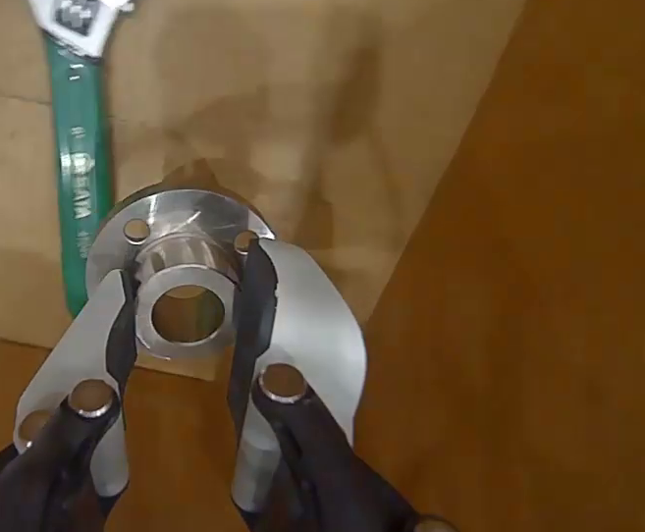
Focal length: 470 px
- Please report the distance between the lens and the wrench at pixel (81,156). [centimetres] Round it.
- 15 centimetres.
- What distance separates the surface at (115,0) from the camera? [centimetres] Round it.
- 13 centimetres.
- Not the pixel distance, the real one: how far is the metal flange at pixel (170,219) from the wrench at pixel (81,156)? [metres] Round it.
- 0.05 metres.
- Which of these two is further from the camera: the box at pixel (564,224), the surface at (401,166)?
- The surface at (401,166).
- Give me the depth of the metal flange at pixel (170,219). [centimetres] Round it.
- 12 centimetres.
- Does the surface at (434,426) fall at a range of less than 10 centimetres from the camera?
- No.
